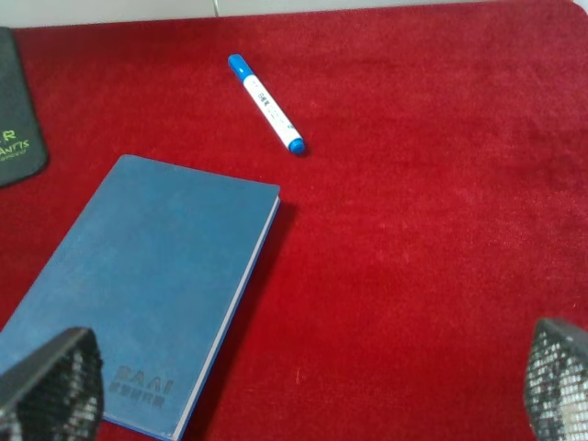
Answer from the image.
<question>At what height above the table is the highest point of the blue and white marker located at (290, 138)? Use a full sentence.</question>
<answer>Measured up from the table, the highest point of the blue and white marker located at (290, 138) is at 17 millimeters.</answer>
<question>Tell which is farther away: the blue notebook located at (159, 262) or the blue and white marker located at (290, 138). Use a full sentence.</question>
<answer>Seen from the camera, of the blue notebook located at (159, 262) and the blue and white marker located at (290, 138) the further one is the blue and white marker.</answer>
